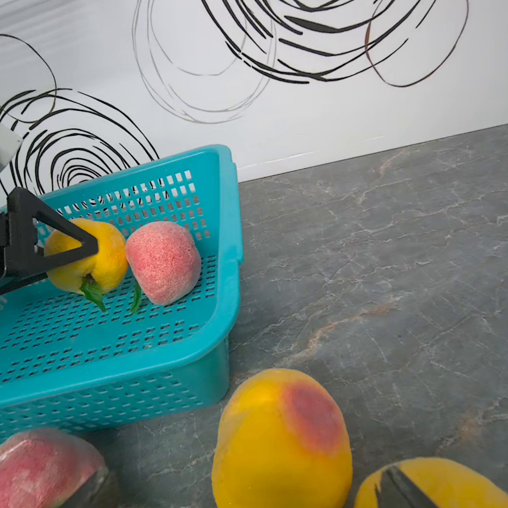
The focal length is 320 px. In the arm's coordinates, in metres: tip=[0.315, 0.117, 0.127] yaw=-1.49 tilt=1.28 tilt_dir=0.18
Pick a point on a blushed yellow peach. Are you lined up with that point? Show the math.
Blushed yellow peach: pixel (281, 452)
Spot straight below the gripper: (298, 507)
Error right in the image ≈ -0.004 m
Error up in the image ≈ 0.017 m
Image right, in the arm's axes = (cos(yaw), sin(yaw)) = (cos(-1.49), sin(-1.49)) = (0.081, -0.997)
Image up, in the arm's axes = (-sin(yaw), cos(yaw)) = (0.997, 0.081)
Move = error right × image right + error up × image up = -0.004 × (0.081, -0.997) + 0.017 × (0.997, 0.081) = (0.017, 0.005) m
Goal = tip + move = (0.315, 0.117) + (0.017, 0.005) = (0.332, 0.122) m
Length of the move = √(0.017² + 0.005²) = 0.018 m
Lined up (within 0.02 m)? 0.018 < 0.02, so yes
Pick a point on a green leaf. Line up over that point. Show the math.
Green leaf: pixel (94, 293)
Spot straight below the gripper: (298, 507)
Error right in the image ≈ -0.204 m
Error up in the image ≈ 0.191 m
Image right, in the arm's axes = (cos(yaw), sin(yaw)) = (cos(-1.49), sin(-1.49)) = (0.081, -0.997)
Image up, in the arm's axes = (-sin(yaw), cos(yaw)) = (0.997, 0.081)
Move = error right × image right + error up × image up = -0.204 × (0.081, -0.997) + 0.191 × (0.997, 0.081) = (0.174, 0.219) m
Goal = tip + move = (0.315, 0.117) + (0.174, 0.219) = (0.489, 0.336) m
Length of the move = √(0.174² + 0.219²) = 0.280 m
Lined up to begin with (within 0.02 m)? 0.280 ≥ 0.02, so no
